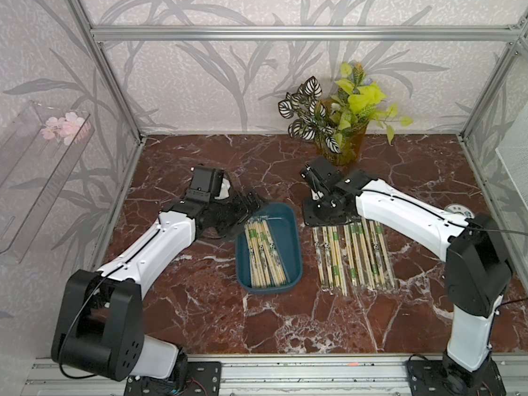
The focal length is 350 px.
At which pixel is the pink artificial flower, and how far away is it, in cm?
(65, 129), 77.7 cm
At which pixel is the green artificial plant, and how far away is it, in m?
(353, 102), 0.979 m
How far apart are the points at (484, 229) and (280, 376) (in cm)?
54.7
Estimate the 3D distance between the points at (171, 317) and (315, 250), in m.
0.395
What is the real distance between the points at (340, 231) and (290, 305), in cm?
24.9
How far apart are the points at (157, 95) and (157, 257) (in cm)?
75.9
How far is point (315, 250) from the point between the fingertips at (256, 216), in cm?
19.8
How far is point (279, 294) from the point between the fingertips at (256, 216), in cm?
20.6
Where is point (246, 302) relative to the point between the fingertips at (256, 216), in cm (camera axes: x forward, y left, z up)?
-1.2, 2.5, -21.2
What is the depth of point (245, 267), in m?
0.914
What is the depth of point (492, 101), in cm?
112.4
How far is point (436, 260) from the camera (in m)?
0.933
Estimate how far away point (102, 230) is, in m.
1.041
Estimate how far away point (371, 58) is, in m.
1.051
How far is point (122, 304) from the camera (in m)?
0.427
